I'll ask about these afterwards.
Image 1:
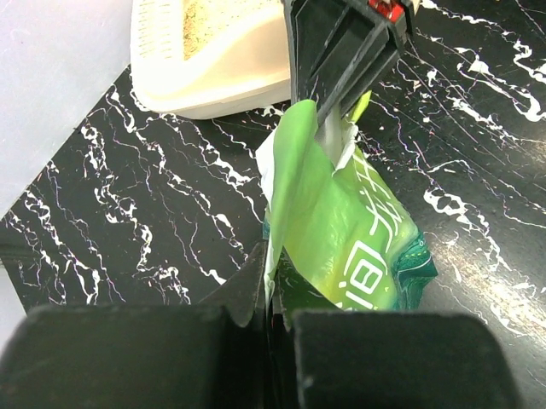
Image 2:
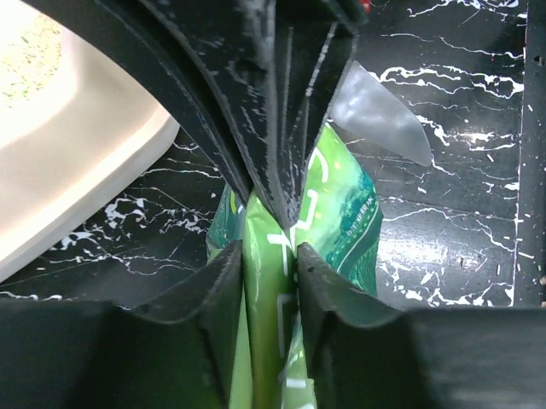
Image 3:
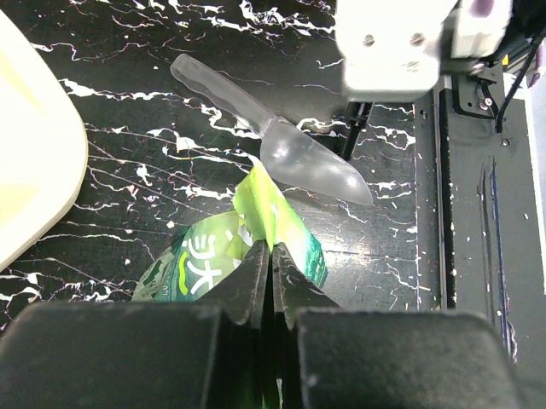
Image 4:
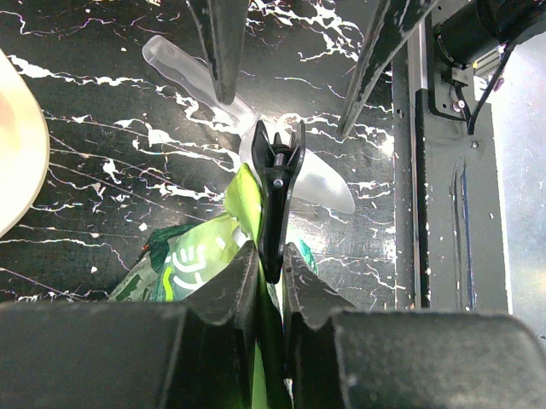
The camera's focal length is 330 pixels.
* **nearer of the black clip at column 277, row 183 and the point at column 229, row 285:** The point at column 229, row 285
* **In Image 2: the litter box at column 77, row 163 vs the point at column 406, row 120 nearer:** The litter box at column 77, row 163
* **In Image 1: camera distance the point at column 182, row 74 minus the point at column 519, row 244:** 2.2 inches
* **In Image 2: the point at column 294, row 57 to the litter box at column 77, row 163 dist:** 8.1 inches
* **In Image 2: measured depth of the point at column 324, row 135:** 6.9 inches
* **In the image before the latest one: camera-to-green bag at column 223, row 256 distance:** 6.9 inches
